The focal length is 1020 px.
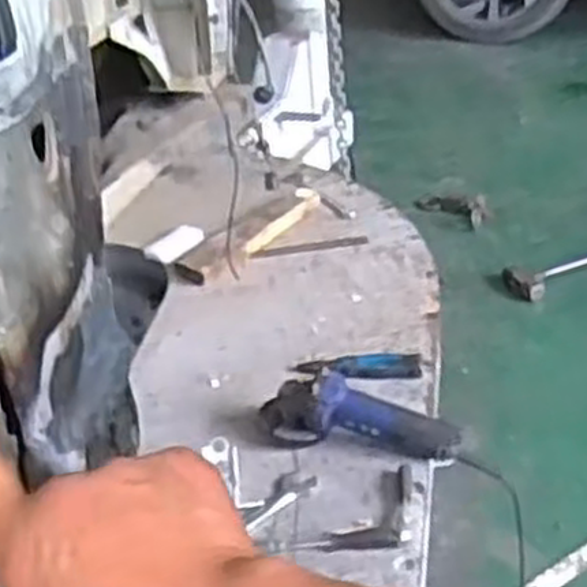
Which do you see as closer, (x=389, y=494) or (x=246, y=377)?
(x=389, y=494)

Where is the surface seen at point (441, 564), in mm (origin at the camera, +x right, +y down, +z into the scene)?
(293, 536, 1979)

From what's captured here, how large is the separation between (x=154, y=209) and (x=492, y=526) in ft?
3.106

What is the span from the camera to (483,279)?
9.356ft

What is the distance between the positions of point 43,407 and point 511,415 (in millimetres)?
1970

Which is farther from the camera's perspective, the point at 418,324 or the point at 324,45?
the point at 324,45

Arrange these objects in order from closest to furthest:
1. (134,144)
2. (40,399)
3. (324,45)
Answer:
(40,399) → (134,144) → (324,45)

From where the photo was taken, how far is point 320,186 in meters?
2.247

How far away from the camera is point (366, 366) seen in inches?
63.61

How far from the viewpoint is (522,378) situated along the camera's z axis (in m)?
2.391

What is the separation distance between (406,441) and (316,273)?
0.557 meters

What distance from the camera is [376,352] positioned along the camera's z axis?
167.5 cm

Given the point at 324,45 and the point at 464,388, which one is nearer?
the point at 464,388

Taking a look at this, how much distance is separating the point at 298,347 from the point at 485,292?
1230 millimetres

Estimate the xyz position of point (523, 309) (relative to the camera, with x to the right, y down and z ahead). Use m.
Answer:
(0.640, 0.043, 2.817)

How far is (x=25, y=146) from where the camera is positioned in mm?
447

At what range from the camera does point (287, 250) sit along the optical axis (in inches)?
80.95

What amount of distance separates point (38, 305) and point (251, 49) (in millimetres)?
1235

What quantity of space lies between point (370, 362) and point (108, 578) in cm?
127.1

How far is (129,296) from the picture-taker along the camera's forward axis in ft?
6.817

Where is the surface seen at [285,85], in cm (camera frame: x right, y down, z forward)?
(-1.8, -55.5, 279.5)

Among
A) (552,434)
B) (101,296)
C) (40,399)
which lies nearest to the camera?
(40,399)

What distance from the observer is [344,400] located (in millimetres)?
1419
